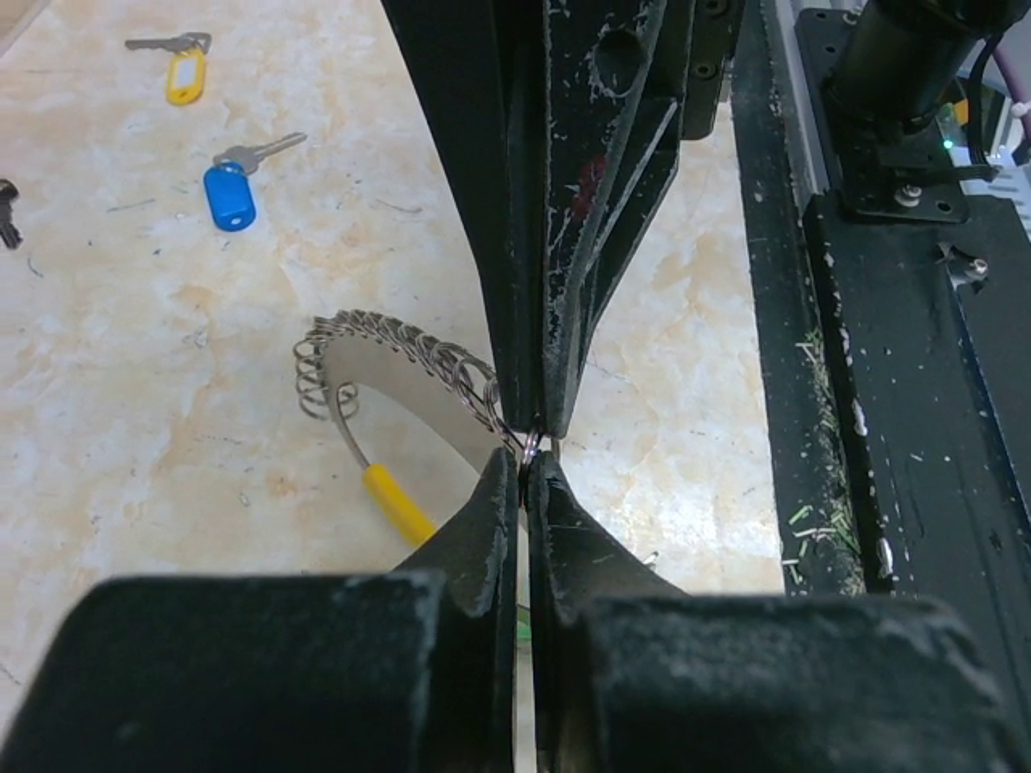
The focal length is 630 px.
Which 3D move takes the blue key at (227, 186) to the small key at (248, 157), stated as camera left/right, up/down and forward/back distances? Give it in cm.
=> Right by 0.4cm, up by 2.2cm, forward by 1.7cm.
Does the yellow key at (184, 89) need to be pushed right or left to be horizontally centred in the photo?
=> Right.
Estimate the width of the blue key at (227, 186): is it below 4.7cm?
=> Yes.
